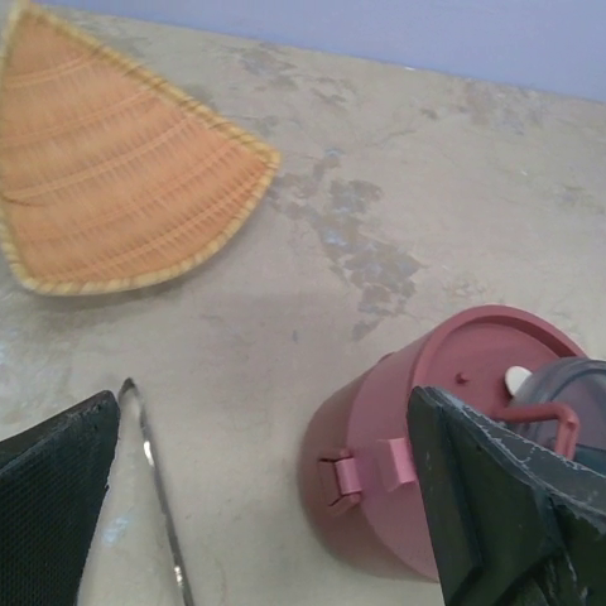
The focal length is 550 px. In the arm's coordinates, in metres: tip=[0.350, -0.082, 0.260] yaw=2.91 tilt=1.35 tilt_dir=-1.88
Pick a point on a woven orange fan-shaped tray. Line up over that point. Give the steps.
Woven orange fan-shaped tray: at (126, 179)
Where the gripper would land: (152, 513)
Offset right in the image: about -0.056 m
Offset up in the image: about 0.246 m
Image right, in the arm's axes = (cos(yaw), sin(yaw)) = (cos(2.91), sin(2.91)) = (-0.973, 0.230)
Image up, in the arm's axes = (-sin(yaw), cos(yaw)) = (-0.230, -0.973)
Move = offset right * image right + offset up * image up = -0.056 * (-0.973, 0.230) + 0.246 * (-0.230, -0.973) = (-0.002, -0.252) m
New position = tip + move = (0.350, -0.082) + (-0.002, -0.252) = (0.348, -0.334) m
Length of the move = sqrt((-0.002)^2 + (-0.252)^2) = 0.252 m
Already lined up (within 0.02 m)? 0.252 >= 0.02, so no
